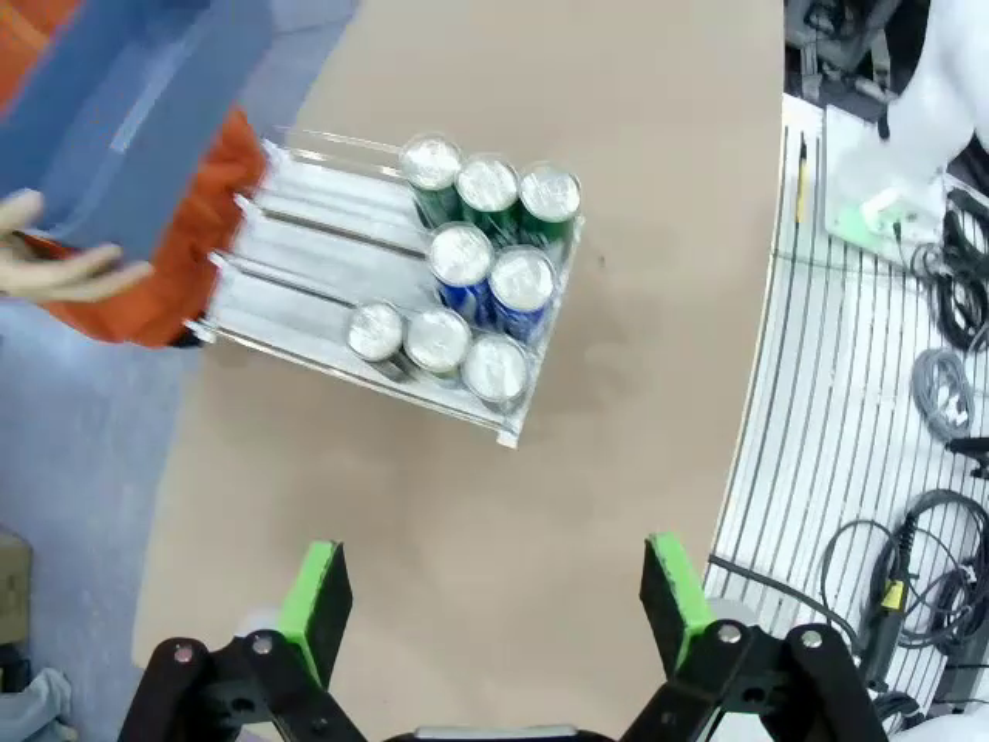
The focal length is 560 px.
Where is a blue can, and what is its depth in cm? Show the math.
Pixel: (461, 254)
Edge pixels: (432, 274), (487, 275)
Apparent size = sqrt((487 - 432)^2 + (275 - 274)^2) = 55 px
Actual size ≈ 4.3 cm
Depth = focal length * actual size / apparent size = 560 * 4.3 / 55 = 43.8 cm
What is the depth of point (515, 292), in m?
0.427
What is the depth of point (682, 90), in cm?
61.5
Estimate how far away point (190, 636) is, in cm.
52.3
